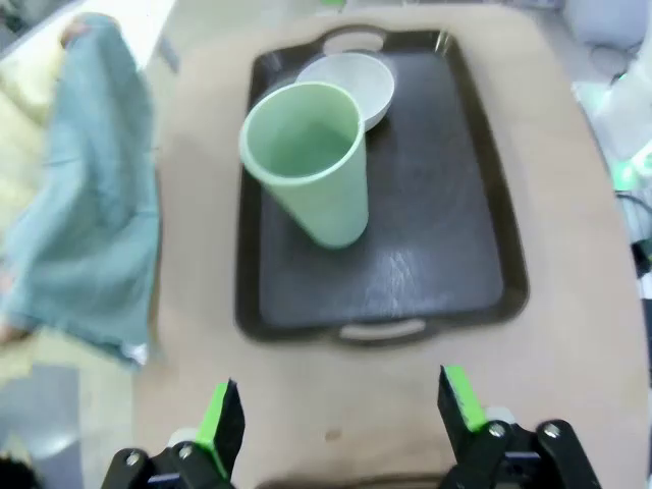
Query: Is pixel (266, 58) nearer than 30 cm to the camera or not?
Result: no
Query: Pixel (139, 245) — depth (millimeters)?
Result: Seen from the camera, pixel (139, 245) lies at a depth of 399 mm.
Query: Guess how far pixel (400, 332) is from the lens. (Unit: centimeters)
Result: Pixel (400, 332) lies at roughly 34 cm from the camera.
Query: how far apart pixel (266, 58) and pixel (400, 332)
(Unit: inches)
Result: Pixel (266, 58) and pixel (400, 332) sit about 16 in from each other.
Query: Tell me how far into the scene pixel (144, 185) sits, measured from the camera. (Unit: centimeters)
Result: The distance from the camera to pixel (144, 185) is 42 cm.
